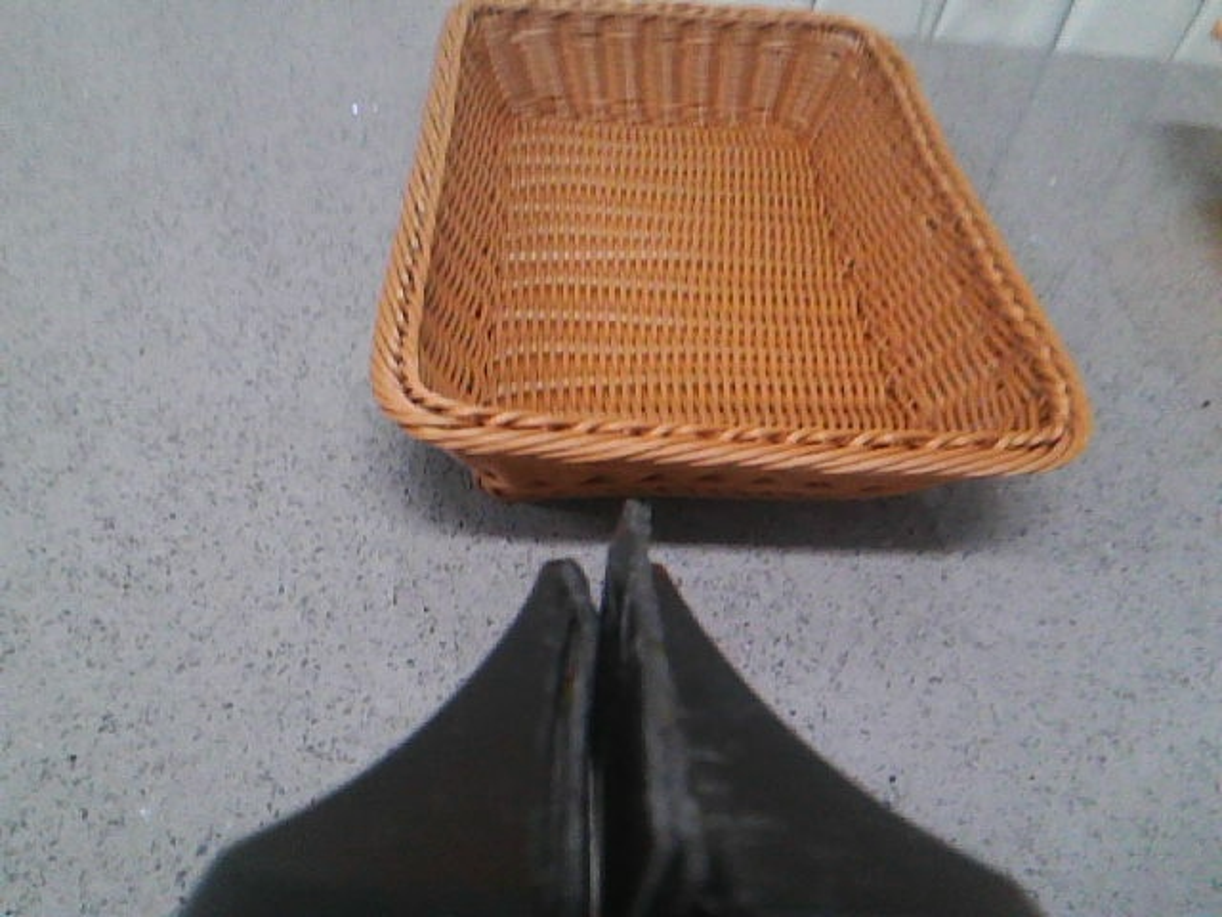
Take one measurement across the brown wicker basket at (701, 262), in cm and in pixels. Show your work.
Actual span ≈ 24.1 cm
Opposite edges: (394, 249), (1005, 249)
Span in pixels = 1005 - 394 = 611 px
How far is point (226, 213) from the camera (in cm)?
46.3
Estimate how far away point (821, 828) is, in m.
0.065
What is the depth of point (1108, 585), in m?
0.351
